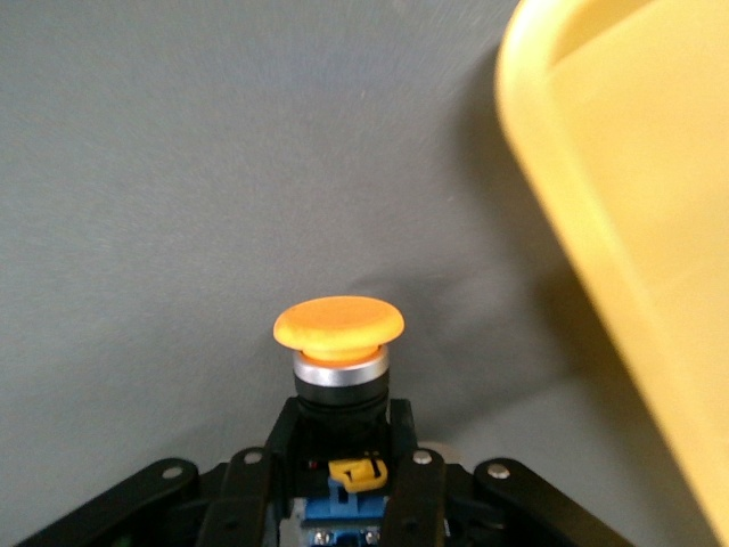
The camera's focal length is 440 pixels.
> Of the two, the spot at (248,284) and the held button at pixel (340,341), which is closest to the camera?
held button at pixel (340,341)
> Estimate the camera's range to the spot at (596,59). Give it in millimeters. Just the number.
153
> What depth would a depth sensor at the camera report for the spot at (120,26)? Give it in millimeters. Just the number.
149
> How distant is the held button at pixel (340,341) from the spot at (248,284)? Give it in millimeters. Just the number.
63
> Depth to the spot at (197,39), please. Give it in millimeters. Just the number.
150
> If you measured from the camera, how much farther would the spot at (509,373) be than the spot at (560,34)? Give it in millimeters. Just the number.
55
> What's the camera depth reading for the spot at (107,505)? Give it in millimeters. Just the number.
98
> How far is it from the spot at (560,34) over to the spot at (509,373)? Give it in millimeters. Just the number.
122
